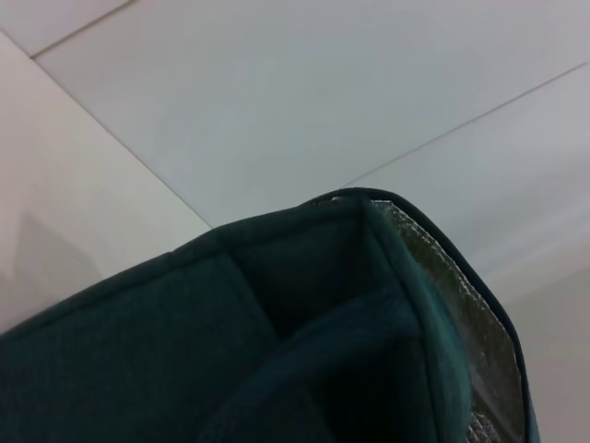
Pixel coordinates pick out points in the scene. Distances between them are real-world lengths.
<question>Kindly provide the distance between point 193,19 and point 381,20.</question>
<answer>Around 169 mm.</answer>
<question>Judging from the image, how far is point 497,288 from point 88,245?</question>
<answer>Around 1232 mm.</answer>
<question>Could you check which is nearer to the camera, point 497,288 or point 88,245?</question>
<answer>Point 88,245.</answer>
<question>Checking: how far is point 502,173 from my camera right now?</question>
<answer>Around 851 mm.</answer>
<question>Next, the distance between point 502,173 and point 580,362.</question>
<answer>Around 952 mm.</answer>
